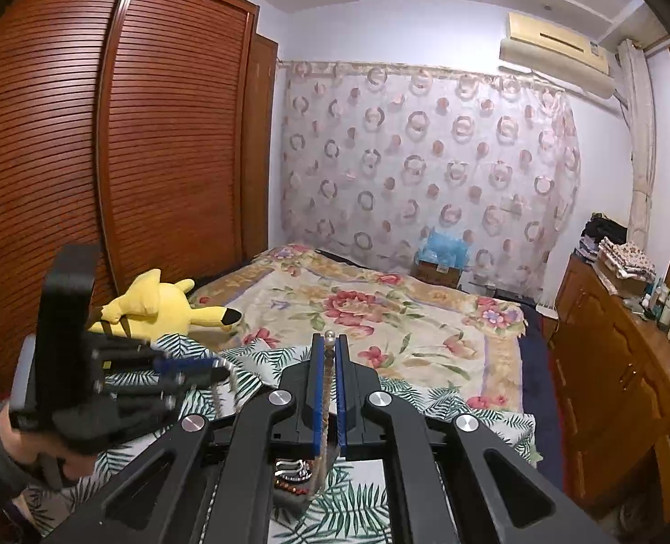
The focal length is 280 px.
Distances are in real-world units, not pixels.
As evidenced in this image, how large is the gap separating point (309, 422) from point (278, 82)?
8.443 feet

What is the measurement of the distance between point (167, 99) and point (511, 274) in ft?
7.38

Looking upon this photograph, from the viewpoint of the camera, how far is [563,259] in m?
1.53

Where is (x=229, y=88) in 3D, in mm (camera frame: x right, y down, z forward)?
(-488, -860, 1028)

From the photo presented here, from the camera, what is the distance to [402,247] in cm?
208.8

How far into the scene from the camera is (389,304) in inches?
47.87

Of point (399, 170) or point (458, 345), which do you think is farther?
point (399, 170)

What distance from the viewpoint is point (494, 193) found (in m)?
1.65

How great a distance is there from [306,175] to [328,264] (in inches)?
41.15

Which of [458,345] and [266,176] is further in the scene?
[266,176]

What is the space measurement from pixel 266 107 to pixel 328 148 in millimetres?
653

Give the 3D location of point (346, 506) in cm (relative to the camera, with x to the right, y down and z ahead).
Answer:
(1.5, 27.4, 24.0)

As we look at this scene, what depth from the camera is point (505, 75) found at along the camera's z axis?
4.187 ft

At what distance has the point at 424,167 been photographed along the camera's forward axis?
1.81 metres

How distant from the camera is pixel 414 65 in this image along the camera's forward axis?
1.52 m

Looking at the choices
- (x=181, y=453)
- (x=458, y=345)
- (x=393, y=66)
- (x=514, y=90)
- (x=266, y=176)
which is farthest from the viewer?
(x=266, y=176)

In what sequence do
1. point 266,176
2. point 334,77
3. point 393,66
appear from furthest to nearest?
point 266,176, point 334,77, point 393,66

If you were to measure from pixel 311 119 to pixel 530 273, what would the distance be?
204.8 cm

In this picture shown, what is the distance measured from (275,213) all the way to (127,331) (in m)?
1.98

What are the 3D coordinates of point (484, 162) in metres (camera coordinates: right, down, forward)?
(1.027, -0.749, 1.609)

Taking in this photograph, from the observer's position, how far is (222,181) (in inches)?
47.22

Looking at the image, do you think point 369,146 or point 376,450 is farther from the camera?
point 369,146

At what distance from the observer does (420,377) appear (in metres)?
0.81
